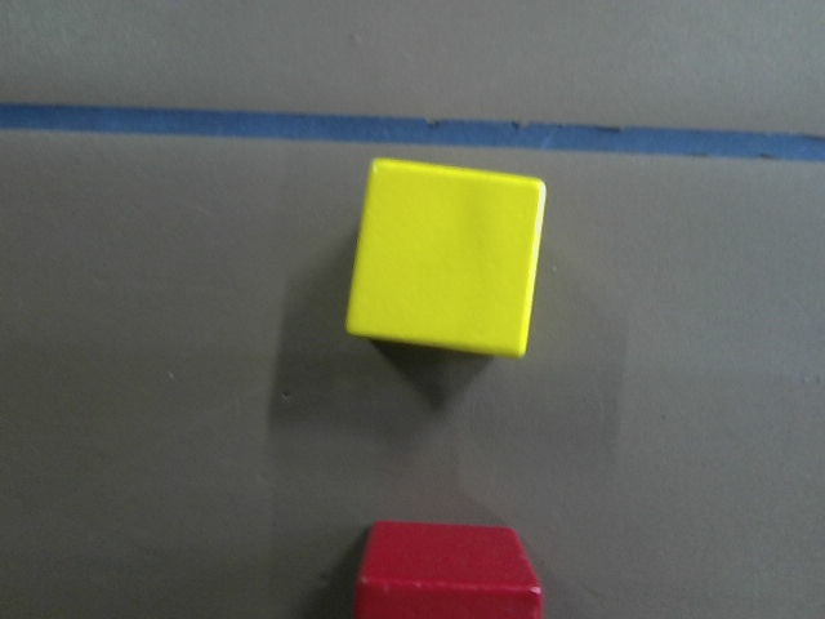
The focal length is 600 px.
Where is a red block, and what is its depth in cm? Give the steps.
Pixel: (422, 570)
Opposite edges: (361, 570), (533, 570)
Span in the image = 533 - 361 = 172 px
Physical span ≈ 4.9 cm
Distance from the camera = focal length × physical span / span in the image = 600 × 4.9 / 172 = 17.1 cm
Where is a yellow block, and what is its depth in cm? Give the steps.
Pixel: (451, 235)
Opposite edges: (435, 346), (458, 167)
Span in the image = √((458 - 435)² + (346 - 167)²) = 180 px
Physical span ≈ 5.0 cm
Distance from the camera = focal length × physical span / span in the image = 600 × 5.0 / 180 = 16.7 cm
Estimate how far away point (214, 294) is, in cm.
21.2
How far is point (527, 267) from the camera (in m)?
0.162
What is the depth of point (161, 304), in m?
0.212
